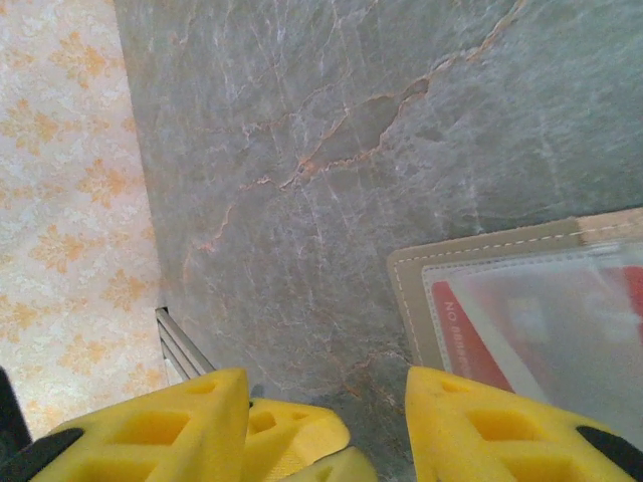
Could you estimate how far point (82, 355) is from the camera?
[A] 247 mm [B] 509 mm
[B] 509 mm
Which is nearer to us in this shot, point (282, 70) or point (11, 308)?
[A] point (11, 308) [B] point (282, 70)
[B] point (282, 70)
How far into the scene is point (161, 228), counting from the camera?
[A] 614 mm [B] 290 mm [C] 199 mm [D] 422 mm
[D] 422 mm
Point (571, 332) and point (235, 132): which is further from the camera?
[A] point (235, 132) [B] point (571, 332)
[A] point (235, 132)
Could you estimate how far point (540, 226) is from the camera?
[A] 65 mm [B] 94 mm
[B] 94 mm
